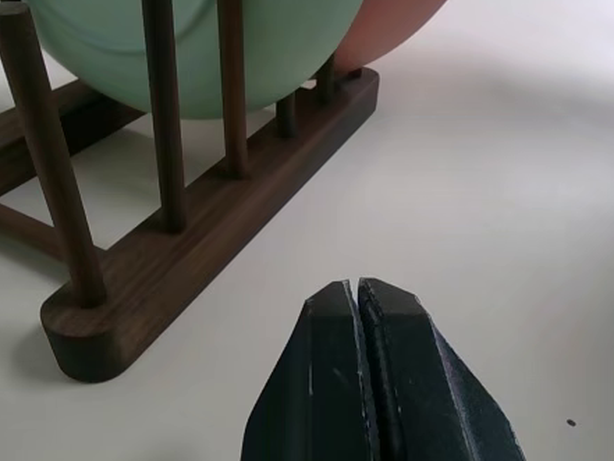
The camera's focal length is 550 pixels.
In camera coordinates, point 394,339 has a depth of 74 millimeters.
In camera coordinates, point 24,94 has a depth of 118 millimeters.
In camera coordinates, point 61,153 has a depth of 130 millimeters.
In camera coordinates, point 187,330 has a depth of 174 millimeters.
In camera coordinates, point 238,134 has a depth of 200 millimeters.
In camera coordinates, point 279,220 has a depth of 224 millimeters.
